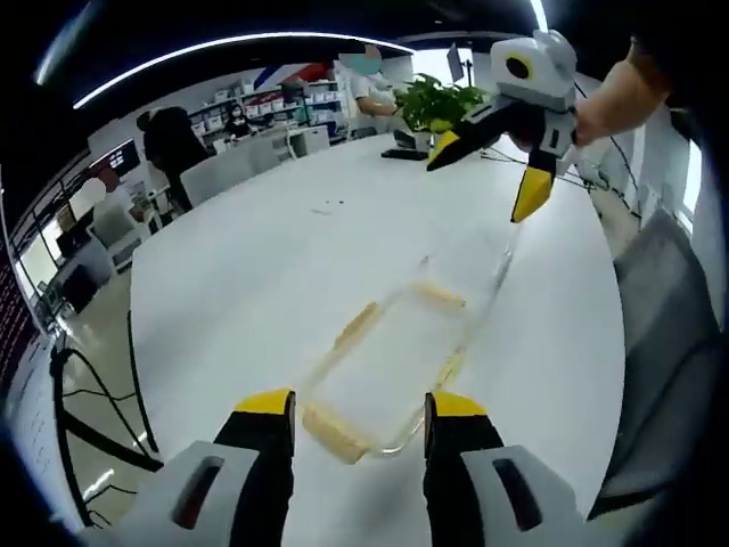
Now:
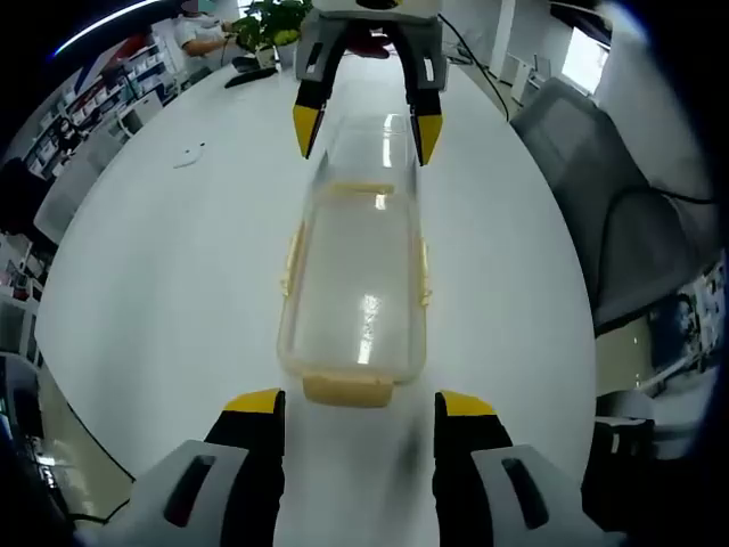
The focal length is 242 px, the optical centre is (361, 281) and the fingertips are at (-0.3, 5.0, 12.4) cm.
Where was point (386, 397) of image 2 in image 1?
[355, 457]
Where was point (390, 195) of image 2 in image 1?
[459, 307]
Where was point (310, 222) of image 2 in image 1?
[385, 305]
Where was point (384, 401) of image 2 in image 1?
[353, 460]
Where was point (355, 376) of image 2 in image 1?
[341, 427]
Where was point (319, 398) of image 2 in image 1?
[308, 427]
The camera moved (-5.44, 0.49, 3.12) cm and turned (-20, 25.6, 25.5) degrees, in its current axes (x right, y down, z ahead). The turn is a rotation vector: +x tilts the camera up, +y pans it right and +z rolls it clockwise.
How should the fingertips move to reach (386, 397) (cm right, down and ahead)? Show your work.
Same point in image 1: (355, 457)
Lens distortion: too large to triangulate
Depth ≈ 15.2 cm
Right of the camera ≈ 1.7 cm
Down from the camera ≈ 7.9 cm
Offset = (right, down, depth) - fingertips = (1.7, 7.9, 15.2) - (-0.3, 5.0, 12.4) = (2.0, 2.9, 2.8) cm
Between the fingers? no
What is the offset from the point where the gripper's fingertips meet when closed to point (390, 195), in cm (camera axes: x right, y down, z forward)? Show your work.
Same point in image 1: (459, 307)
Lens distortion: too large to triangulate
Depth ≈ 24.2 cm
Right of the camera ≈ 3.0 cm
Down from the camera ≈ -9.1 cm
Offset = (right, down, depth) - fingertips = (3.0, -9.1, 24.2) - (-0.3, 5.0, 12.4) = (3.3, -14.1, 11.8) cm
Between the fingers? no
